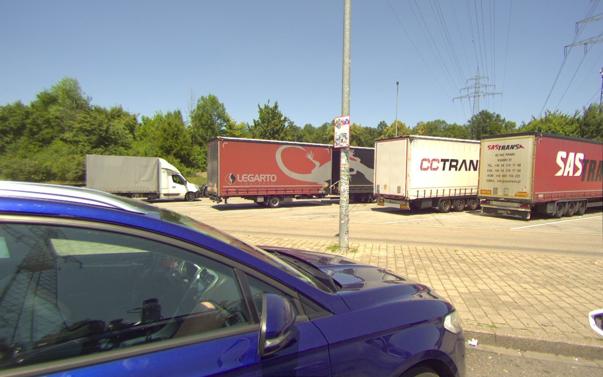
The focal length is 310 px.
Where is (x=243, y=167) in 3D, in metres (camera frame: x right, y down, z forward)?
(-3.53, -1.31, 18.04)

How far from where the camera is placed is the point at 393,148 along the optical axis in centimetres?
1650

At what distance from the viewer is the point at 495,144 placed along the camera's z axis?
1556 cm

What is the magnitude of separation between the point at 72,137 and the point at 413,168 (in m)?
38.1

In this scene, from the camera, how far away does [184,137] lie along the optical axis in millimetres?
37152

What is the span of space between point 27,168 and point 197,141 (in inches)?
804

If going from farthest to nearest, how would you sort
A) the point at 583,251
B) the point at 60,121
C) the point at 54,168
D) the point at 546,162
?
the point at 60,121, the point at 54,168, the point at 546,162, the point at 583,251

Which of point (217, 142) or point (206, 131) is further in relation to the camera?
point (206, 131)

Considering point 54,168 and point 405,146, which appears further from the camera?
point 54,168

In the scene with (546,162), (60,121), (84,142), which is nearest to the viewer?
(546,162)

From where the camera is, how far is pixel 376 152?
17.6 metres

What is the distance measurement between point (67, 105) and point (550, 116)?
60978 millimetres

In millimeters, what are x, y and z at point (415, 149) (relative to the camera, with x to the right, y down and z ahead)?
(5847, -2060, 16114)

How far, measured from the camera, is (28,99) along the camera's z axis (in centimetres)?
4178

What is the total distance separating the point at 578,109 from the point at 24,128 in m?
67.5

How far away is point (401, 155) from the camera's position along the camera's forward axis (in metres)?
16.0

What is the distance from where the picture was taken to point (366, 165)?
2284cm

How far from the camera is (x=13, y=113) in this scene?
1517 inches

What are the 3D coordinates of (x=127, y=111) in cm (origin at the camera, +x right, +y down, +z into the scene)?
(-2627, -1133, 4618)

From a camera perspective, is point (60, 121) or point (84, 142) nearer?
point (84, 142)

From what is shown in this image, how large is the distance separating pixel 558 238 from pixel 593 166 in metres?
12.8

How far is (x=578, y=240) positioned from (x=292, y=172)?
1399 centimetres

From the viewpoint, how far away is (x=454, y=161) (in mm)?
17891
